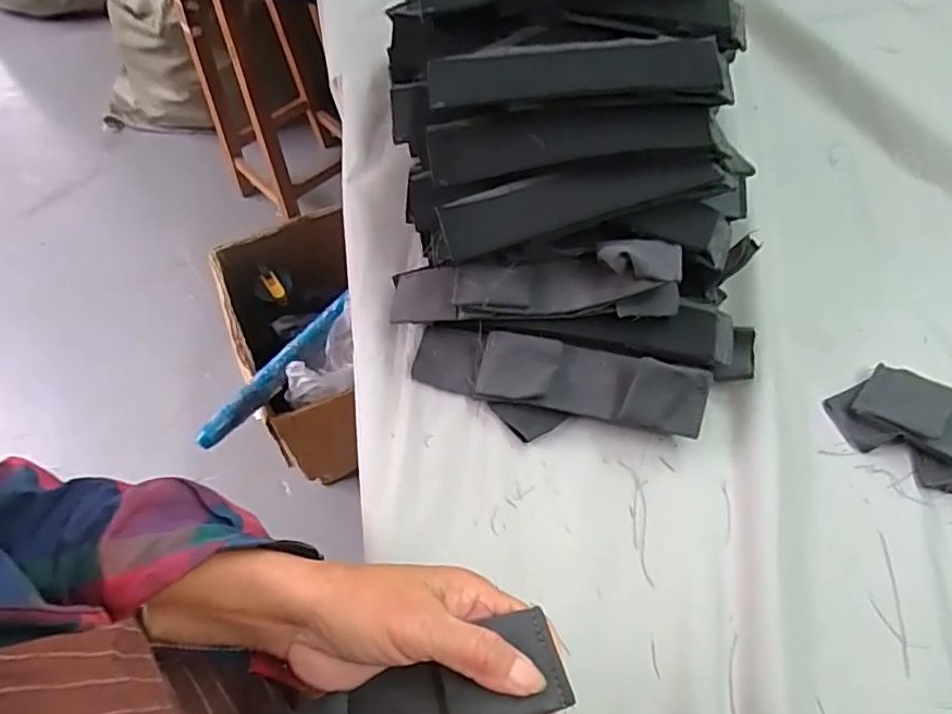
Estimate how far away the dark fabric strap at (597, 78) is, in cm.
39.8
